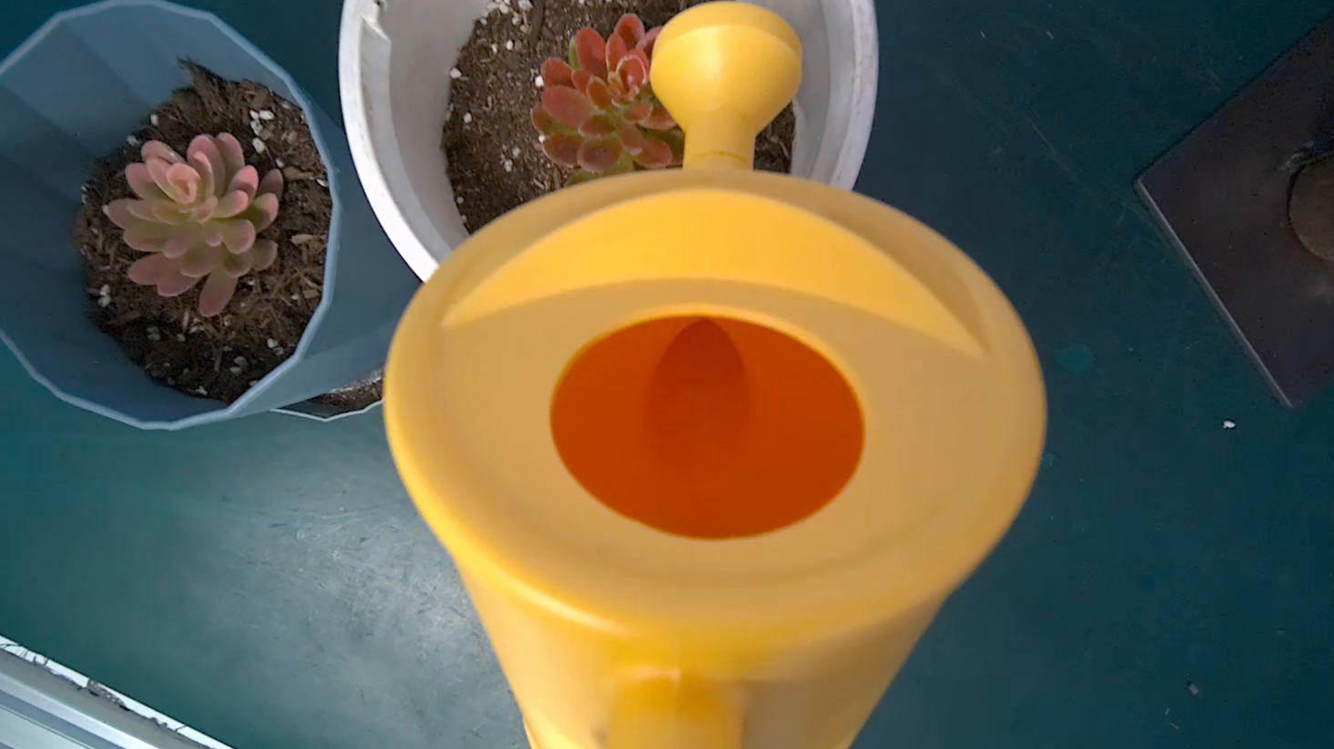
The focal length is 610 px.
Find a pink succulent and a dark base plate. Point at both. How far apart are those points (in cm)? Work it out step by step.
Pink succulent: pixel (200, 217), depth ≈ 23.3 cm
Dark base plate: pixel (1307, 311), depth ≈ 33.8 cm
Offset in the image plane ≈ 54.1 cm
Depth offset = 33.8 - 23.3 = 10.5 cm
Straight-line distance = √(offset in the image plane² + depth offset²) = √(54.1² + 10.5²) = 55.1 cm
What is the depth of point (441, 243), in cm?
20.7
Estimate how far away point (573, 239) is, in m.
0.094
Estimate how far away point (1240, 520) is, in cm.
35.1
